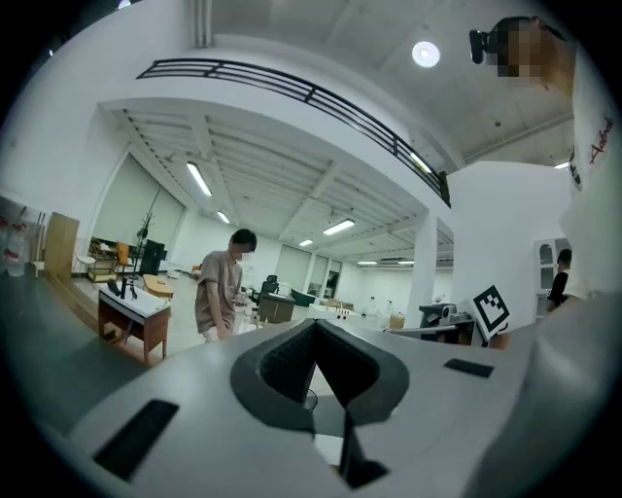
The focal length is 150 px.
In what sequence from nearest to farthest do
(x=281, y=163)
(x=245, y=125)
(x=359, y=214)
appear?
(x=245, y=125)
(x=281, y=163)
(x=359, y=214)

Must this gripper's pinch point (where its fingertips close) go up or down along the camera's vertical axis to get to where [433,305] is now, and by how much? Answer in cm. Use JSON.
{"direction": "down", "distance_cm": 51.0}

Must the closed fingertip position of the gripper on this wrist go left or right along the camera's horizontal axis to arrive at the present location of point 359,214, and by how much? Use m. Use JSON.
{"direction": "right", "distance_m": 0.984}

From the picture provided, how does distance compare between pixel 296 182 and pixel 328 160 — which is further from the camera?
pixel 296 182

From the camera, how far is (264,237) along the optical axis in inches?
225.15

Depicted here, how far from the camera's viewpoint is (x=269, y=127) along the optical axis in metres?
1.205

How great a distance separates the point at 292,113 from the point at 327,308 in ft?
13.536

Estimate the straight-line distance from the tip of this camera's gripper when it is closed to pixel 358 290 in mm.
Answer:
6249

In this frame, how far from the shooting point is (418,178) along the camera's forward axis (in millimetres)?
1785

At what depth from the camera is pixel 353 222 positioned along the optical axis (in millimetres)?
2771

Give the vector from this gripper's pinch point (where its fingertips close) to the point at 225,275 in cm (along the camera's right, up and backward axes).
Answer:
(-67.9, -17.4, -91.7)

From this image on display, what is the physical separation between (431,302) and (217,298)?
208.8 centimetres

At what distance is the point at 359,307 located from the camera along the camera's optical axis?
572.4 centimetres

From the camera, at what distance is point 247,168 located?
2.340 m

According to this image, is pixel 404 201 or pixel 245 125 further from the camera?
pixel 404 201

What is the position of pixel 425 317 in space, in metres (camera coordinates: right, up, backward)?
(1.062, -0.676, -1.113)

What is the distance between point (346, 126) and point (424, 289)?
2.195 meters

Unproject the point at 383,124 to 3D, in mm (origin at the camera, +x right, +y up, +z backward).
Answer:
(1154, 1994, -1867)

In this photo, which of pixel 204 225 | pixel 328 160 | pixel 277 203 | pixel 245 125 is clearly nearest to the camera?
pixel 245 125

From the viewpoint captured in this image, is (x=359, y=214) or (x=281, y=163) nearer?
(x=281, y=163)

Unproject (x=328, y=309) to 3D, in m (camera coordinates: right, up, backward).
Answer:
(0.441, -1.754, -3.855)

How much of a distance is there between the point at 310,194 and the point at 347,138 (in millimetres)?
1275

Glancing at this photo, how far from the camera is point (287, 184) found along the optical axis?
102.55 inches

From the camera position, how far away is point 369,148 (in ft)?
4.810

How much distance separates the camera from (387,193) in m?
1.763

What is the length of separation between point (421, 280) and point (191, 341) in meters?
3.193

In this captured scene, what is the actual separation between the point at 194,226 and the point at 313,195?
16.405ft
